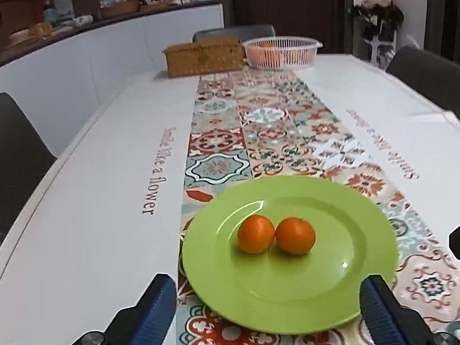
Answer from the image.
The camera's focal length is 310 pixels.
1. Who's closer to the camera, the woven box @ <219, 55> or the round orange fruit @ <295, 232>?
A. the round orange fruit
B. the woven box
A. the round orange fruit
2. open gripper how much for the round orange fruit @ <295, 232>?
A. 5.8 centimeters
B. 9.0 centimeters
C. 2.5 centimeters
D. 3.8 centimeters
D. 3.8 centimeters
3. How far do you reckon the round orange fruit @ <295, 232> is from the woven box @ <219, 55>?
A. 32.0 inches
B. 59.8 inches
A. 32.0 inches
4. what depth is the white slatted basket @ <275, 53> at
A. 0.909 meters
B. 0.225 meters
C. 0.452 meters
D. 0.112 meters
A. 0.909 meters
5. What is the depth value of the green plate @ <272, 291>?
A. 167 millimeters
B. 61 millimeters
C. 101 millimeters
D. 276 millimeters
D. 276 millimeters
